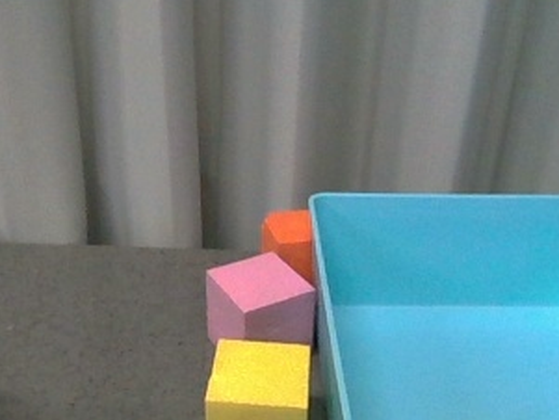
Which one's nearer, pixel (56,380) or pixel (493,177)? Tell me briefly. For pixel (56,380) versus pixel (493,177), closer to the camera is pixel (56,380).
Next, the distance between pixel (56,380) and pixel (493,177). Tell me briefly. The 3D distance between pixel (56,380) and pixel (493,177) comes to 45.8 centimetres.
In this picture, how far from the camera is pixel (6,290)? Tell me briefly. Pixel (6,290) sits 62.8 centimetres from the camera.
